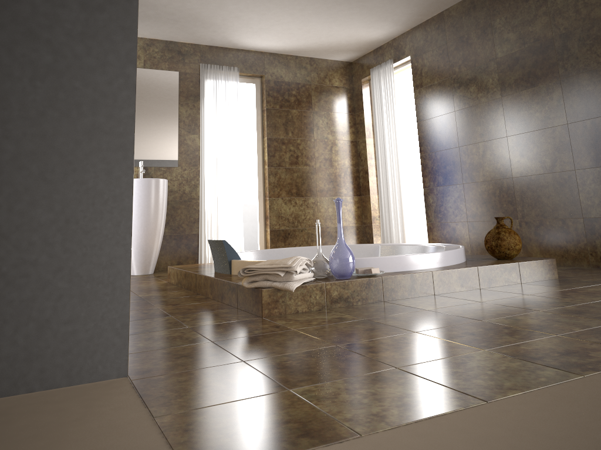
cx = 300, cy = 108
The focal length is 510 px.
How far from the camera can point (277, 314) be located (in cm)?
233

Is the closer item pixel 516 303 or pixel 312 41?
pixel 516 303

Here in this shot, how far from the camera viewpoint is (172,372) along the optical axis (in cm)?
149

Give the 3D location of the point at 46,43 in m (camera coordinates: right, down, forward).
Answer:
(-0.78, -0.20, 1.57)

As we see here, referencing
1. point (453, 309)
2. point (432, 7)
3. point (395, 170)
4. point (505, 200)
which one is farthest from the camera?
point (395, 170)

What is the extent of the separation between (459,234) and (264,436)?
4.22 meters

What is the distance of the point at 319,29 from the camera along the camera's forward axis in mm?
5623

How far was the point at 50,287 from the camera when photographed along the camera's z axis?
4.69ft

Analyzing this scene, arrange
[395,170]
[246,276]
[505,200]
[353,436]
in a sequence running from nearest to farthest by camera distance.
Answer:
1. [353,436]
2. [246,276]
3. [505,200]
4. [395,170]

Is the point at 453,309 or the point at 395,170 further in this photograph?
the point at 395,170

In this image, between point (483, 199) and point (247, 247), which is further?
point (247, 247)

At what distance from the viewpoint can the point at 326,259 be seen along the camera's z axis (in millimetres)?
2705

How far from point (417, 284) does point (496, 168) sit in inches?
85.2

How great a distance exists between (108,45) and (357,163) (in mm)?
5120

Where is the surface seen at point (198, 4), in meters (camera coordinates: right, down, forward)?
(-0.98, -0.99, 4.86)

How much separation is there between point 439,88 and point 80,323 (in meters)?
4.40

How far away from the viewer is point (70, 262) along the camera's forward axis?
57.7 inches

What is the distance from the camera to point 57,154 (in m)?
1.51

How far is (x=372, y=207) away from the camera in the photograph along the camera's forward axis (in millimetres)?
6224

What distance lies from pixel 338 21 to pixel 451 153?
179 centimetres

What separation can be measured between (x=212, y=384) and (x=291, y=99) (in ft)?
16.4

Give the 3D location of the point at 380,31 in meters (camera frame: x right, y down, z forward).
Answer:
(0.91, -0.87, 5.77)

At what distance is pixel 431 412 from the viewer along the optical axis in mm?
1088
